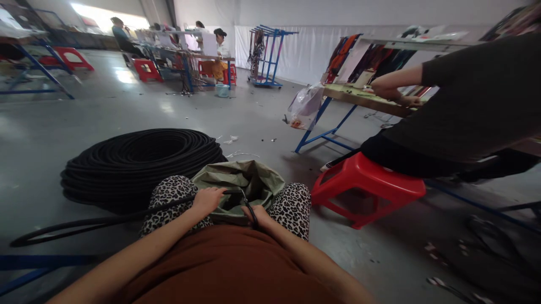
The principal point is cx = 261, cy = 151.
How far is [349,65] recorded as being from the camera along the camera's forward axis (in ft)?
3.456

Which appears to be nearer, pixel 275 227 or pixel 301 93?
pixel 275 227

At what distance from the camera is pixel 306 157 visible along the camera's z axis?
139.2cm

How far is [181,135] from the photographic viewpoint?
3.026 feet

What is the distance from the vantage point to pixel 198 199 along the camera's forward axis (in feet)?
1.287

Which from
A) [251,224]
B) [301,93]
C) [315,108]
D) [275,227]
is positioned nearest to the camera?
[275,227]

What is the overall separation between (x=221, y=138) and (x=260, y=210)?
1191 millimetres

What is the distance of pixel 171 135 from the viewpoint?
91.5 cm

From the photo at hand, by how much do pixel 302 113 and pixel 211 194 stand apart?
994 millimetres

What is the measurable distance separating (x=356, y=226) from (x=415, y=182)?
1.774ft

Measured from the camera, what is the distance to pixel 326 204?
88.2 cm

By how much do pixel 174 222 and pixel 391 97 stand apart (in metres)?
0.972

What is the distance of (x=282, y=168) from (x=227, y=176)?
58.9 centimetres

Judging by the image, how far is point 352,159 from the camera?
76.1 centimetres

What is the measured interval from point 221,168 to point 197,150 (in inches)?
8.66

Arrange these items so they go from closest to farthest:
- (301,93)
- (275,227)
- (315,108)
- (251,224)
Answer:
(275,227)
(251,224)
(301,93)
(315,108)

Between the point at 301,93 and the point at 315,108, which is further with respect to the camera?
the point at 315,108

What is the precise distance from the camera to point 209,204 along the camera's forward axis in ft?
1.232

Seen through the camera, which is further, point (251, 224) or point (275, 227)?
point (251, 224)

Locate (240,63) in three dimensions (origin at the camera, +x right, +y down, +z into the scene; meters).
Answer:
(-1.008, -5.559, 6.373)

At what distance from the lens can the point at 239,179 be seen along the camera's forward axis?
0.827m

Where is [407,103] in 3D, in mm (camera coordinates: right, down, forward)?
(712, -304, 650)

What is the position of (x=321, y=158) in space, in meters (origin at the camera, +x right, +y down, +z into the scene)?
(0.629, 0.107, 1.402)
